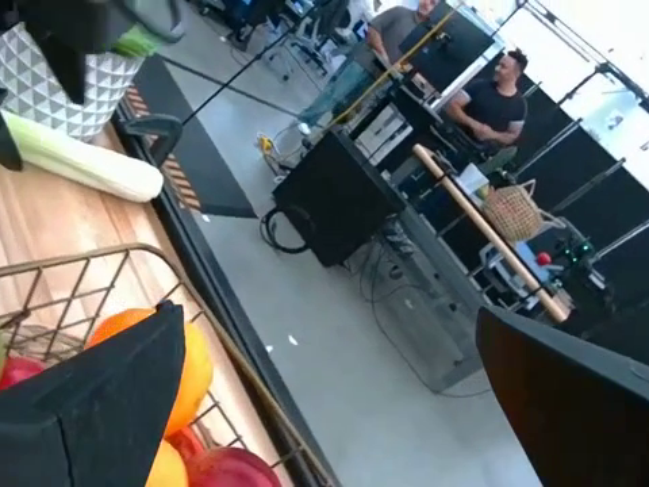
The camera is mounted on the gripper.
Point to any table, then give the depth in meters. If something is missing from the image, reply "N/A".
<70, 210>, 0.43 metres
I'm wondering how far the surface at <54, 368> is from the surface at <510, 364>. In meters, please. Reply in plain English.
Around 0.09 metres.
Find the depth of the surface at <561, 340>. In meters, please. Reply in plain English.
It's about 0.09 metres away.
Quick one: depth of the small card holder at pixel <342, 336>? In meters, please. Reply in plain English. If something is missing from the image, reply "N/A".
N/A
